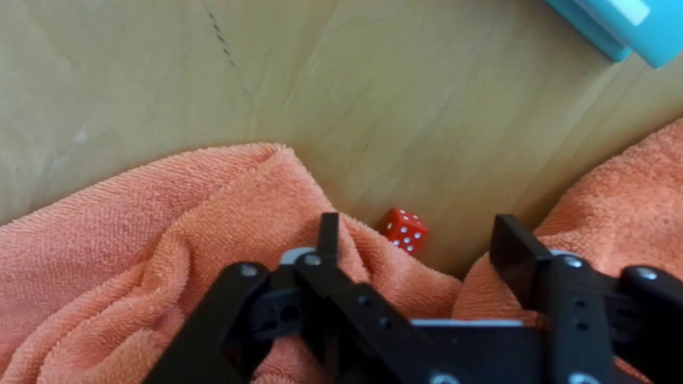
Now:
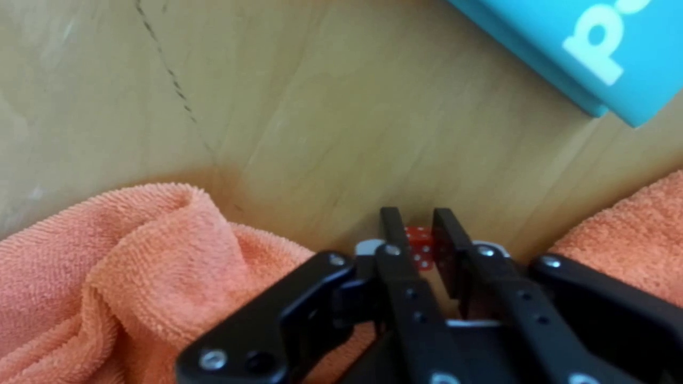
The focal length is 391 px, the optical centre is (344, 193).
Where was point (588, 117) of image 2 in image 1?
[610, 61]
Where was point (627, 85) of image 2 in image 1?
[654, 26]
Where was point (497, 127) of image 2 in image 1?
[522, 73]
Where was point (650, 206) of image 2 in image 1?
[658, 150]
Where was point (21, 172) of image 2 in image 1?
[66, 116]
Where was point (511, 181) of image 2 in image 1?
[532, 126]
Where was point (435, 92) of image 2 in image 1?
[465, 37]
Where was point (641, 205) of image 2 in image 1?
[649, 150]
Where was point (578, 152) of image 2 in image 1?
[597, 98]
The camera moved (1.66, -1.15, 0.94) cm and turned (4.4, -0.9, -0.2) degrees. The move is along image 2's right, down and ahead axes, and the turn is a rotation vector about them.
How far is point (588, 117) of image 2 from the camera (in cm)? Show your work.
Same point in image 1: (610, 61)
Lens distortion: small
With the camera's turn undone = (610, 61) rotated by (-4.4, 0.9, 0.2) degrees = (613, 93)
Disparity in x = 613 - 588 = 25 px
Pixels from centre = 613 - 344 = 269 px
Depth = (focal length * move right - pixels from centre * move ahead) / disparity = (391 * 1.66 - 269 * 0.94) / 25 = (649.06 - 252.86) / 25 = 396.2 / 25 = 15.8 cm
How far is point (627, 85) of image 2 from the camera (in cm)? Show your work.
Same point in image 1: (654, 26)
Lens distortion: small
With the camera's turn undone = (654, 26) rotated by (-4.4, 0.9, 0.2) degrees = (655, 60)
Disparity in x = 655 - 627 = 28 px
Pixels from centre = 655 - 344 = 311 px
Depth = (focal length * move right - pixels from centre * move ahead) / disparity = (391 * 1.66 - 311 * 0.94) / 28 = (649.06 - 292.34) / 28 = 356.72 / 28 = 12.7 cm
